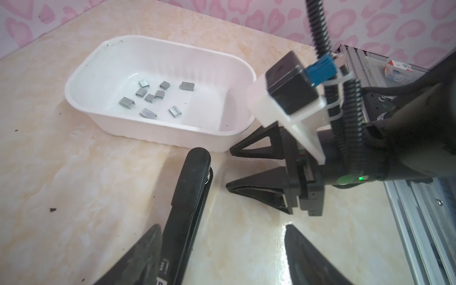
**Question:** What's the left-right, up-down, front-back correction to get the jaws on the white tray near (130, 58)? Report lengths in meters. Roughly is fine. Count right and up and forward as positive.
**Answer:** [-0.16, +0.08, +0.25]

